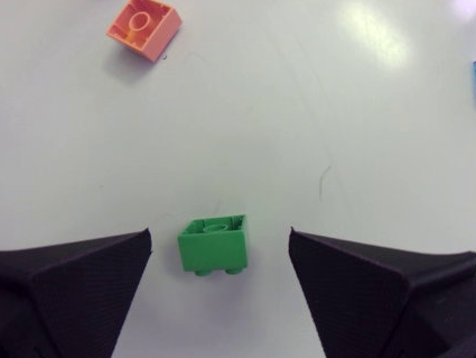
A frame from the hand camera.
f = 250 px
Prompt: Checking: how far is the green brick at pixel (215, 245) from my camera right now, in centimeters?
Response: 11.4 cm

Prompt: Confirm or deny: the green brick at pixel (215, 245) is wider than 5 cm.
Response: no

